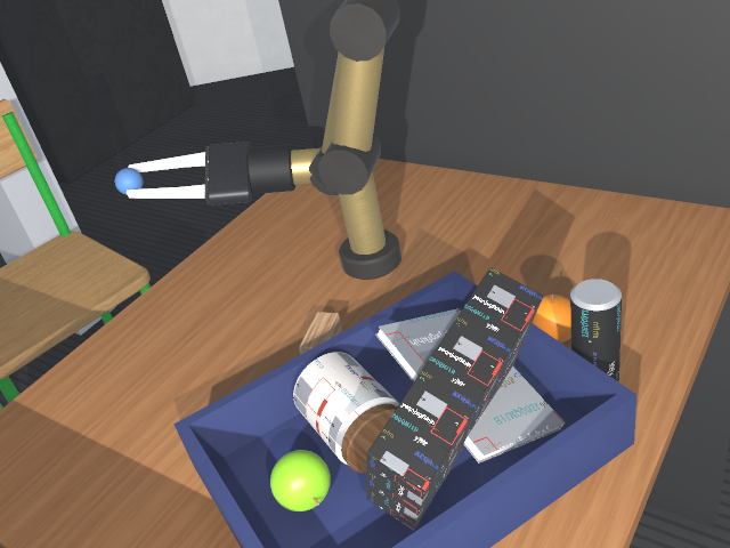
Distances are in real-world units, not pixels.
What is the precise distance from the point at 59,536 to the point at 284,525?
0.860ft

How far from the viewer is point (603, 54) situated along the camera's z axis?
3.530 ft

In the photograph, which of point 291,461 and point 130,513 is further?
point 130,513

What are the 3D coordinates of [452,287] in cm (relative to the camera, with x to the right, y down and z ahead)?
(11.3, 1.7, 97.0)

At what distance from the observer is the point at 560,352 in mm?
824

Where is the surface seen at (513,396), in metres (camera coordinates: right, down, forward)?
(0.165, 0.136, 0.828)

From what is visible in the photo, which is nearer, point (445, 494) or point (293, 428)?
point (445, 494)

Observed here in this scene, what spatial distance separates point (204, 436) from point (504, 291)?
1.272 ft

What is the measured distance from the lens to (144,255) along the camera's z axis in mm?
2801

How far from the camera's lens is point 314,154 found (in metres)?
1.164

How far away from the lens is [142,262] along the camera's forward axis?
276.4 centimetres

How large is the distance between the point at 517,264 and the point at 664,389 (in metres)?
0.303

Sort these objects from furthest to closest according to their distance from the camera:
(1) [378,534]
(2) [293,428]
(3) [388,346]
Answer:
1. (2) [293,428]
2. (3) [388,346]
3. (1) [378,534]

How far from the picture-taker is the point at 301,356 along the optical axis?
89.5cm

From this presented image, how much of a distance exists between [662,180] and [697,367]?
361 mm

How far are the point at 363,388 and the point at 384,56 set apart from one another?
27.19 inches

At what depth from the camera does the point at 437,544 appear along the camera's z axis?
2.225ft

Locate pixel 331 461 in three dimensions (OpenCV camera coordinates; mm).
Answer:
(-38, 214, 850)

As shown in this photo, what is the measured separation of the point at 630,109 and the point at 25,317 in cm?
140.2

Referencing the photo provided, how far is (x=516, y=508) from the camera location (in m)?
0.726

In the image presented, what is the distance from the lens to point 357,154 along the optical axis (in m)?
1.005

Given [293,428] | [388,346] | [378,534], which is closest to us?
[378,534]
